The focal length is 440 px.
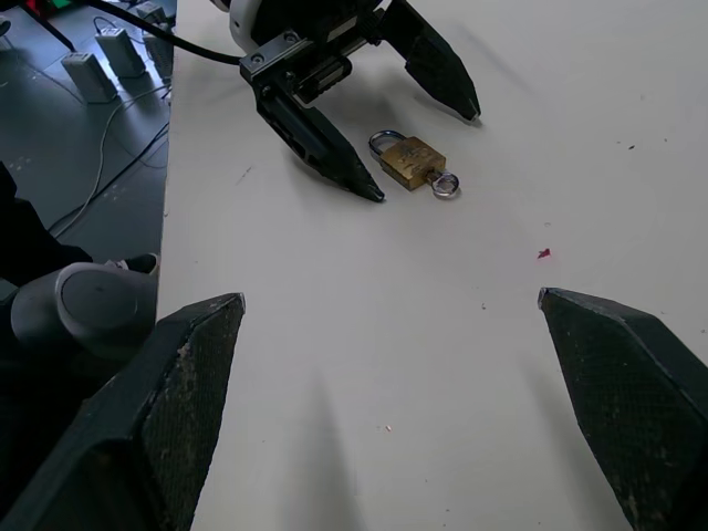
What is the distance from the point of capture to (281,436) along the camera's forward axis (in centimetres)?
14.2

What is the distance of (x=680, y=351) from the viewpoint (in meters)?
0.067

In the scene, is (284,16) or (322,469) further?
(284,16)

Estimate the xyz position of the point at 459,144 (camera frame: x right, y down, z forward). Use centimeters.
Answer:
(5.4, -6.0, 21.2)

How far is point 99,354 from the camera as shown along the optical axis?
0.313 metres

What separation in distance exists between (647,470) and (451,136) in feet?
0.585

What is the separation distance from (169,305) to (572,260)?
159 mm

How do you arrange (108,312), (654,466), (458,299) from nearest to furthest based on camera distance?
(654,466), (458,299), (108,312)

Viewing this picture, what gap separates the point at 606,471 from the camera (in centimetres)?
7.7

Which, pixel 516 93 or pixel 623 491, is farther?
pixel 516 93

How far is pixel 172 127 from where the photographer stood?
0.245 meters

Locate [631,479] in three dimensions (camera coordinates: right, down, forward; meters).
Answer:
(0.046, 0.035, 0.070)

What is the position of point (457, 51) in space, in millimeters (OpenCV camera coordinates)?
(65, -128, 256)

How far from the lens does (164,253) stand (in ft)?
0.631

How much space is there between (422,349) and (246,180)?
0.120m

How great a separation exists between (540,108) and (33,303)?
35.4 cm

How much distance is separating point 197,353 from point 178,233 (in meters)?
0.137

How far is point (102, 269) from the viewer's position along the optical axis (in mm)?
343

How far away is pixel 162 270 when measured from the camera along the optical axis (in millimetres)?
187

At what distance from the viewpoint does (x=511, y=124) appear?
0.705 feet

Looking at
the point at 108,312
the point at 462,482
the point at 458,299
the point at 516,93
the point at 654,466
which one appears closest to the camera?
the point at 654,466

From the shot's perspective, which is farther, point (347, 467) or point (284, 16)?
point (284, 16)
